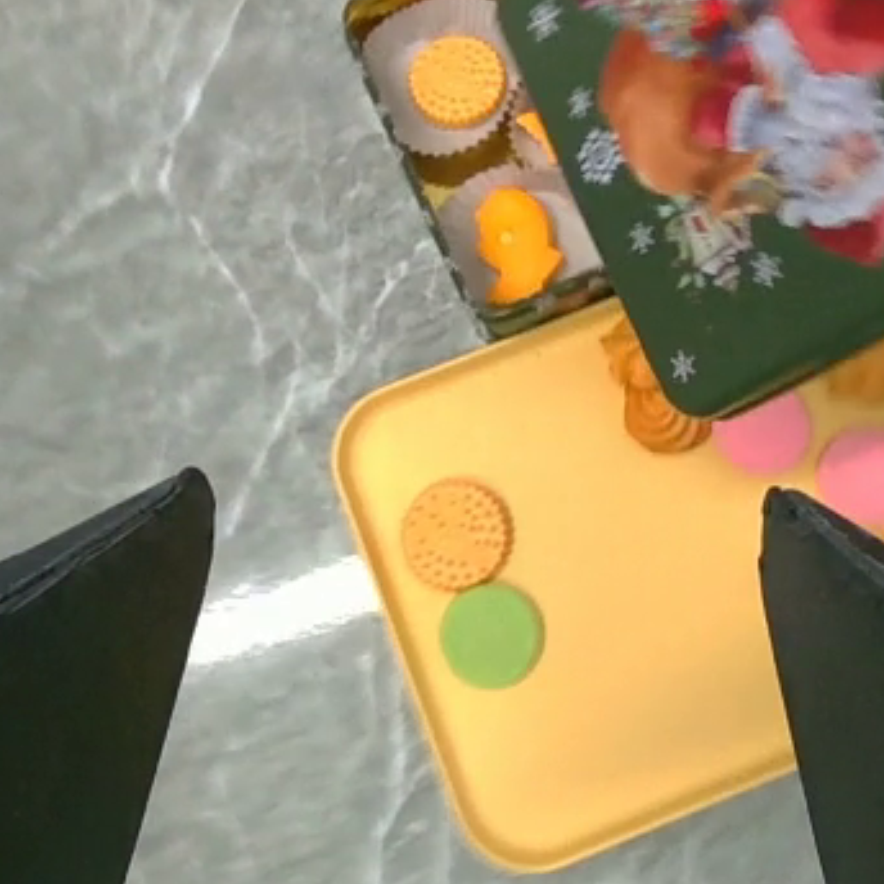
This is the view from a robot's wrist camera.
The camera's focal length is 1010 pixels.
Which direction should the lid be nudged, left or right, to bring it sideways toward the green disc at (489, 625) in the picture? Left.
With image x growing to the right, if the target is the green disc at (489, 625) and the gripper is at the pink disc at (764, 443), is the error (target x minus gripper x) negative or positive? Negative.
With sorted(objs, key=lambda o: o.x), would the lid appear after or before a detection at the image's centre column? After.
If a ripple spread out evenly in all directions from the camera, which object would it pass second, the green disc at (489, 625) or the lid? The green disc.
